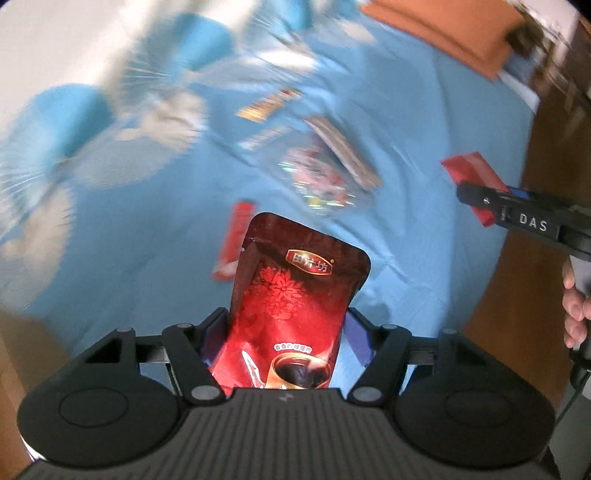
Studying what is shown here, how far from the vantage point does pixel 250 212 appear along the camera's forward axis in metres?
0.336

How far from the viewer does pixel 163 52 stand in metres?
0.395

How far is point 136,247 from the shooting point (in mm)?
315

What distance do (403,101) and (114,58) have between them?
1.810 ft

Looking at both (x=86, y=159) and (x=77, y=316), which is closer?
(x=77, y=316)

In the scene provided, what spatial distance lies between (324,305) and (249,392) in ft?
0.277

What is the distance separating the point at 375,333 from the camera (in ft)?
0.346

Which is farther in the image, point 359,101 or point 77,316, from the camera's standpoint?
point 359,101

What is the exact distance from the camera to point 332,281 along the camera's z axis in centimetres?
14.6

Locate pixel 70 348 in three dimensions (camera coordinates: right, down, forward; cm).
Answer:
(-28.2, 13.2, 25.2)

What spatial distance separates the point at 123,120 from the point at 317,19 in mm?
605

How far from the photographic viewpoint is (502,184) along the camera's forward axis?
19.9 centimetres

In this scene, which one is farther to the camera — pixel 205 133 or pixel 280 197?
pixel 205 133

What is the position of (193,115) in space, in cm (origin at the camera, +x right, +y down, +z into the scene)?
(-16.9, -23.1, 42.7)

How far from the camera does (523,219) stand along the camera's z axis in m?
0.141

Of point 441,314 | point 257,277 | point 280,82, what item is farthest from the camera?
point 280,82

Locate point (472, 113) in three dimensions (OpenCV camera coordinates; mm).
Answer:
(407, -293, 456)

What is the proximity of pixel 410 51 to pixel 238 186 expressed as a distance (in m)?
0.675

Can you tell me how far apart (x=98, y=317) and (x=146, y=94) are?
0.408 metres

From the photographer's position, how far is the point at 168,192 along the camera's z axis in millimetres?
352

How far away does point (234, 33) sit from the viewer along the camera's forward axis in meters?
0.468

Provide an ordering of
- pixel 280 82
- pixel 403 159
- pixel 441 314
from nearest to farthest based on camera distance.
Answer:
1. pixel 441 314
2. pixel 403 159
3. pixel 280 82

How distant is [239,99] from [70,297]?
42.8cm
